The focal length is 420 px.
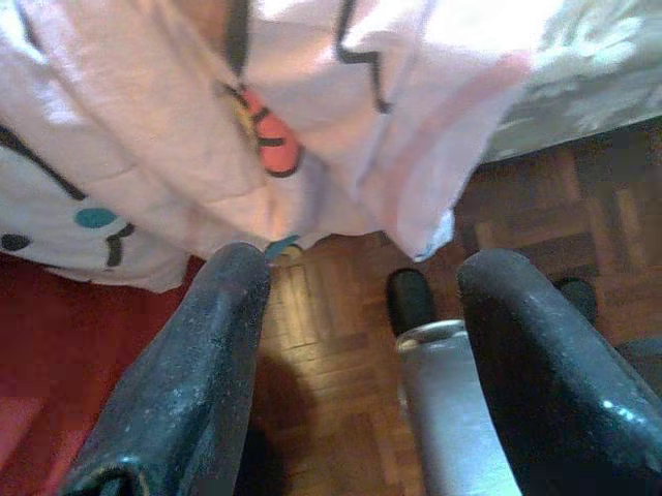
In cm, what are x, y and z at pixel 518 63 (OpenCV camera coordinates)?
(6.6, -6.5, 14.6)

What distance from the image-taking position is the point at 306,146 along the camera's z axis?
205mm

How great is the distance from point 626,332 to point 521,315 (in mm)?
760

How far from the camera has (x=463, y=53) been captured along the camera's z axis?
5.76 inches

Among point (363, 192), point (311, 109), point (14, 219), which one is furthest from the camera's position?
point (14, 219)

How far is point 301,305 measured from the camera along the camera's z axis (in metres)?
0.69

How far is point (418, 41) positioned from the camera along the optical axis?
0.15 m

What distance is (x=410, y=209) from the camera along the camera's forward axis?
8.46 inches

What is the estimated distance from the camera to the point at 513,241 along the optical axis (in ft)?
2.22

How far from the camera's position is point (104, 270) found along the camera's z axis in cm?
33.9

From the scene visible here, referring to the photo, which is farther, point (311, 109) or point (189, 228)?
point (189, 228)

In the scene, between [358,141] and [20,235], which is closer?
[358,141]

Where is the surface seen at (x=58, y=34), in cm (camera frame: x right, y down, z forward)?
(-12.4, -9.6, 18.7)

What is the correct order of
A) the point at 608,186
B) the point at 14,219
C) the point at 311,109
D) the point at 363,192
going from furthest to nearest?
the point at 608,186, the point at 14,219, the point at 363,192, the point at 311,109

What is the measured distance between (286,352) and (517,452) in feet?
2.09

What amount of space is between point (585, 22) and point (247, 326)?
278 mm

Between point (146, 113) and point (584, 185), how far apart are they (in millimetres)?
681

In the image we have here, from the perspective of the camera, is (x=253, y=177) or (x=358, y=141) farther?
(x=253, y=177)

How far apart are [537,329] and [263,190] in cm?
19.5

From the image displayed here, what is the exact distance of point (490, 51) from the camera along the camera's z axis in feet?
0.48

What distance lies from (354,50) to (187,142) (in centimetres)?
10.9

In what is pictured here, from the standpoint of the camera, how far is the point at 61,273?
0.34 metres

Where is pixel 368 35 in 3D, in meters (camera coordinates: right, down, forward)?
(0.013, -0.076, 0.148)
